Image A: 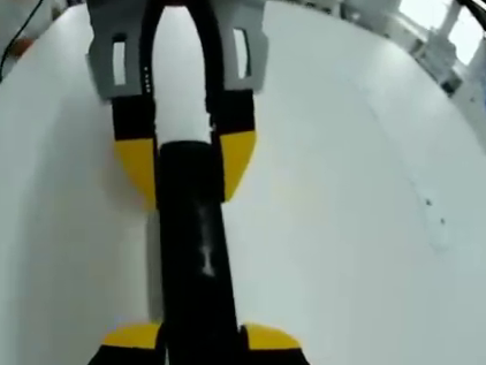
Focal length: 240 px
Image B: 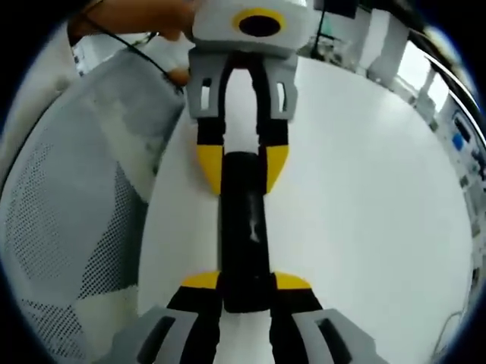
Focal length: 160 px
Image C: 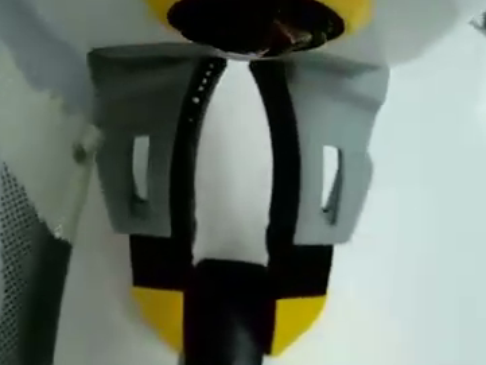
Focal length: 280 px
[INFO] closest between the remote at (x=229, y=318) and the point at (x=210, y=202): The remote at (x=229, y=318)
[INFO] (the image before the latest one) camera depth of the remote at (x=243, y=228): 12 cm
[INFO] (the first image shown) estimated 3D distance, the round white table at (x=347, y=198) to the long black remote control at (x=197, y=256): 16 cm
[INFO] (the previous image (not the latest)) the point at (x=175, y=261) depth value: 12 cm
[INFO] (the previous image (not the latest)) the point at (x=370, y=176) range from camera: 17 cm
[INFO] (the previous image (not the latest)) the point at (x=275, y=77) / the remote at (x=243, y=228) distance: 13 cm
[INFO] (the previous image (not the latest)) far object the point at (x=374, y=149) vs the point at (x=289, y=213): The point at (x=374, y=149)
